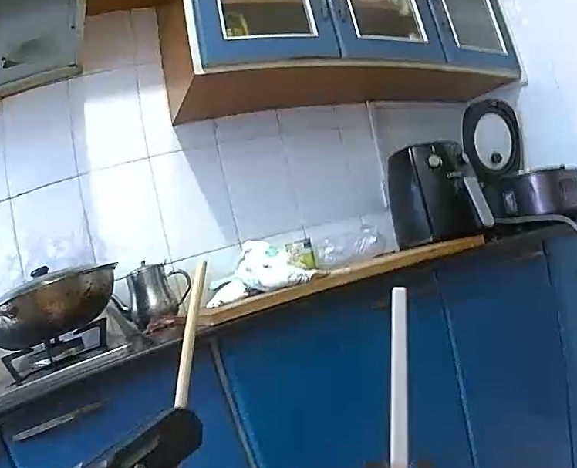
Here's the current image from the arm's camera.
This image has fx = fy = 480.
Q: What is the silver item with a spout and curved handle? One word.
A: Kettle
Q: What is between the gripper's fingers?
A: Nothing, they look empty
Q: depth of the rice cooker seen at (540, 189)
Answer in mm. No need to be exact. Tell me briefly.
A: Somewhere near 1235 millimetres.
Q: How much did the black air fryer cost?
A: Can't tell from the photo
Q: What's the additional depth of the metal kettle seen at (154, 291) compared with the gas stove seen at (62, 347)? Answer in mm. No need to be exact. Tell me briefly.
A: by 247 millimetres
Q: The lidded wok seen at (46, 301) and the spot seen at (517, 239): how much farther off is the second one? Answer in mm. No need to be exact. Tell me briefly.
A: About 231 millimetres further away.
